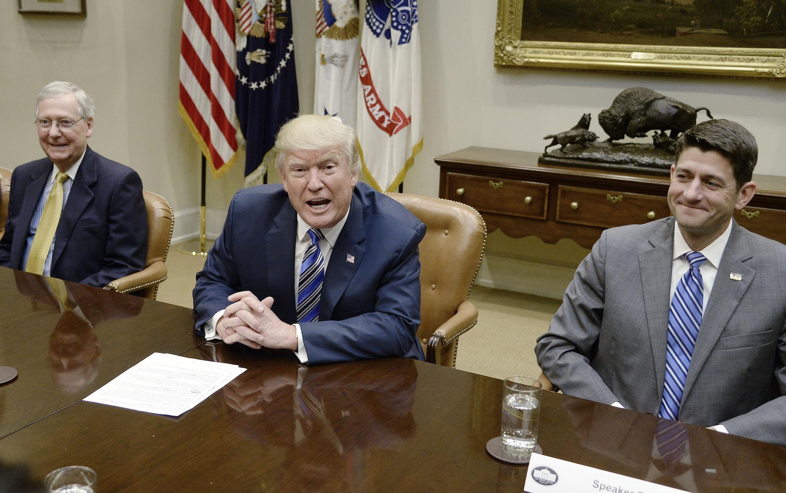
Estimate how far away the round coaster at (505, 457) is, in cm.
132.3
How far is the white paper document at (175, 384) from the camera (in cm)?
157.3
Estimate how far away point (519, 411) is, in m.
1.321
